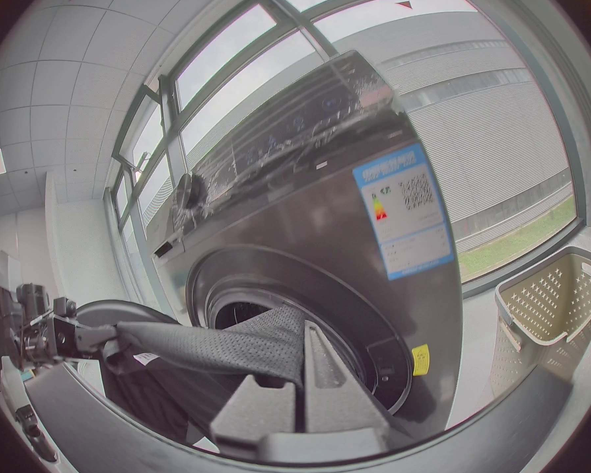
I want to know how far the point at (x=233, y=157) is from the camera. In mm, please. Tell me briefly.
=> Somewhere near 195 millimetres.
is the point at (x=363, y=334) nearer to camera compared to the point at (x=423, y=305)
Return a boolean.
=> False
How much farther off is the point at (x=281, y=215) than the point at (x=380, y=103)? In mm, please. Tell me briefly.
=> Something like 74 millimetres.
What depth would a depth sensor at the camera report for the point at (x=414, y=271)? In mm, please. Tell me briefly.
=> Somewhere near 140 millimetres.
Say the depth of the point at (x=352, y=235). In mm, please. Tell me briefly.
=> Roughly 159 millimetres from the viewpoint.
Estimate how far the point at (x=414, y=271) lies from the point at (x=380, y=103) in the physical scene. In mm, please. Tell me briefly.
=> approx 153 millimetres
